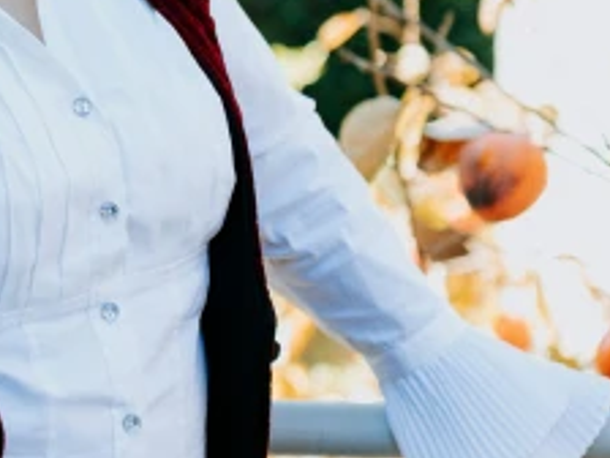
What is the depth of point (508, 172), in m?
1.706
